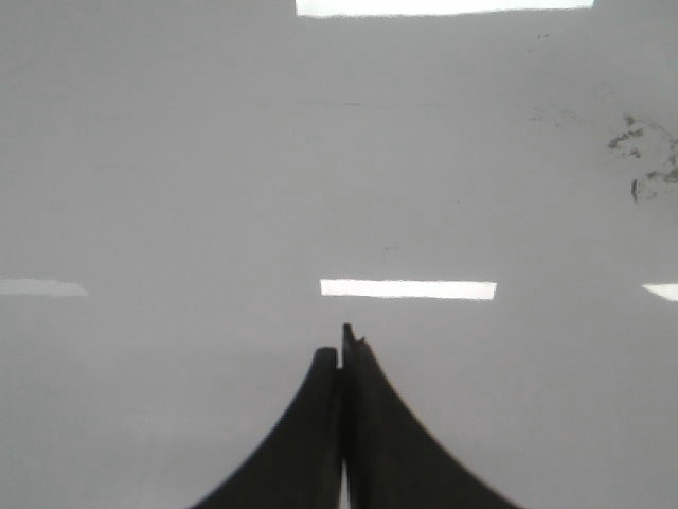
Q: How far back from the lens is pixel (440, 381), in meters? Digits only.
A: 0.321
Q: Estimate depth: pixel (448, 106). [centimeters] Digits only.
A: 34.7
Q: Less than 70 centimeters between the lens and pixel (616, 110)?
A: yes
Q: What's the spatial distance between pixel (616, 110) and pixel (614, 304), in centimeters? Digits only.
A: 12.5
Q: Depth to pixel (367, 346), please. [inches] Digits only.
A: 12.8
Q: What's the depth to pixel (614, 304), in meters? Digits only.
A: 0.322
